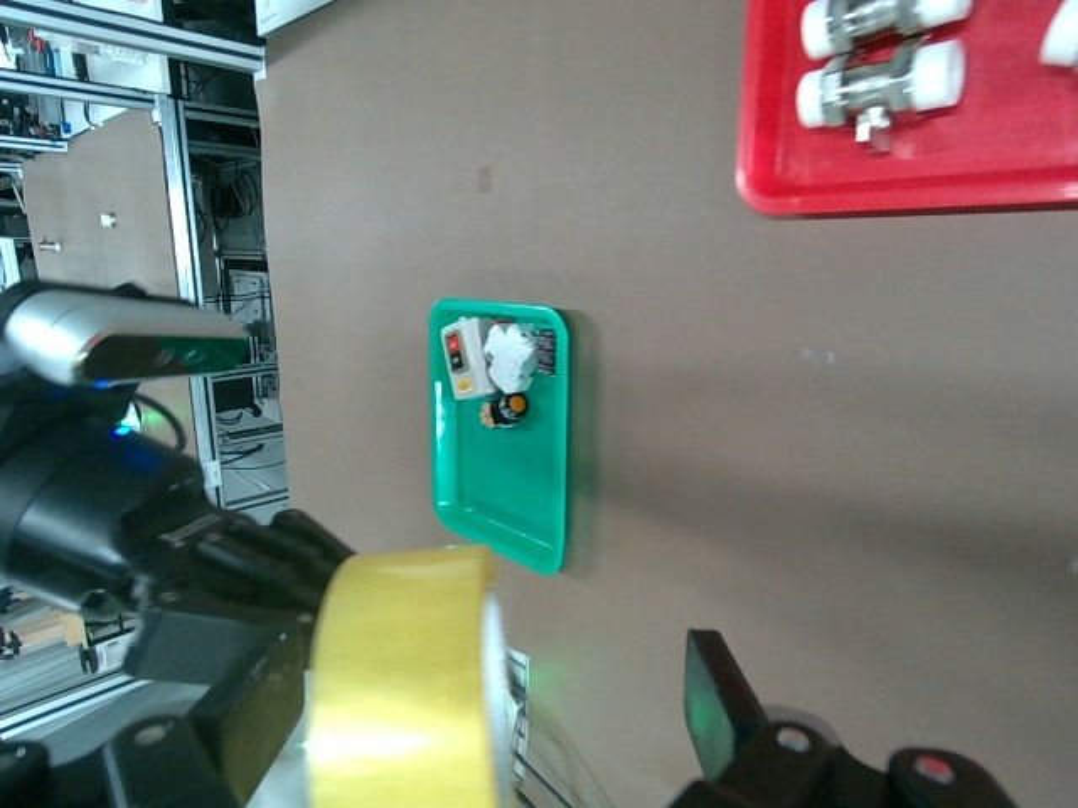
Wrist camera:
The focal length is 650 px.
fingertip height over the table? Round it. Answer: 47 centimetres.
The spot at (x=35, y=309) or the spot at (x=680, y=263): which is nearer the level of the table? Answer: The spot at (x=680, y=263).
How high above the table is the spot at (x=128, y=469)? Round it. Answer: 51 centimetres.
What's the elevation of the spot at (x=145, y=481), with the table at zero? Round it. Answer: 50 centimetres.
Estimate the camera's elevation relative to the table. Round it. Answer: 56 centimetres.
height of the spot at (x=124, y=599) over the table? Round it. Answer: 52 centimetres.
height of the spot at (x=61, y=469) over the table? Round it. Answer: 53 centimetres.
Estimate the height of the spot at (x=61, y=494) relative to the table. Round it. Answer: 53 centimetres.
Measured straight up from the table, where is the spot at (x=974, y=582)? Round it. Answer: 0 centimetres.
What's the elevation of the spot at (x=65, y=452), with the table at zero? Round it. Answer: 52 centimetres.
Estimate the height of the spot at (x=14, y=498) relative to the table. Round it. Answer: 54 centimetres.
